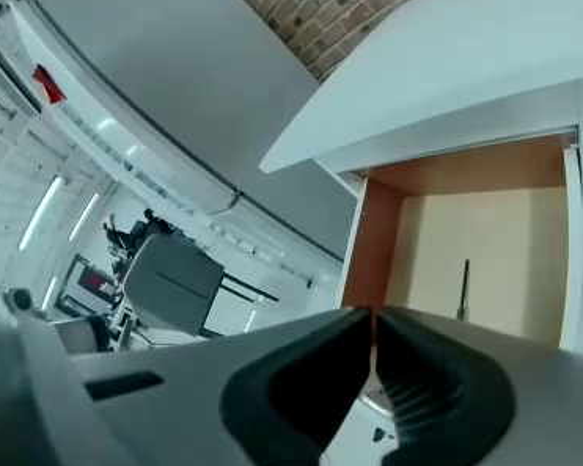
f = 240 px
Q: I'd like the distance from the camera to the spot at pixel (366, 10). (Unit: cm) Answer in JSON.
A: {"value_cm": 47.2}
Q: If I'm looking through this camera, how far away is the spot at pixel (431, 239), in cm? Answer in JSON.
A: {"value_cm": 32.8}
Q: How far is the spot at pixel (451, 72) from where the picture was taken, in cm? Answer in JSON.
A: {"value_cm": 9.7}
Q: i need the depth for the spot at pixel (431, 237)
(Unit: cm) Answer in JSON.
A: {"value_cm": 32.8}
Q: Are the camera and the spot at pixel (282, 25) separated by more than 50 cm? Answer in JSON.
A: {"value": true}
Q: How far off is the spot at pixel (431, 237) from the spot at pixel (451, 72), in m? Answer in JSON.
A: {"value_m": 0.285}
